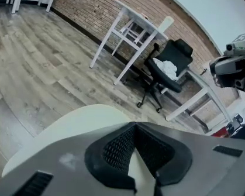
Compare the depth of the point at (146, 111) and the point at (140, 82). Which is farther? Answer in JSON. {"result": "point at (140, 82)"}
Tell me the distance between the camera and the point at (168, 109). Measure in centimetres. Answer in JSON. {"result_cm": 145.5}
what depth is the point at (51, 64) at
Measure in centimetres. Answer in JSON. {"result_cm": 68.0}
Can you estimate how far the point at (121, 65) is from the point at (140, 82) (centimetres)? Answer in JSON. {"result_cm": 46.6}
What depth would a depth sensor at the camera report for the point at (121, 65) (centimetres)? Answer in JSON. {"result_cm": 149.2}
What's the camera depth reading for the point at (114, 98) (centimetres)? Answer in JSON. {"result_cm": 90.7}
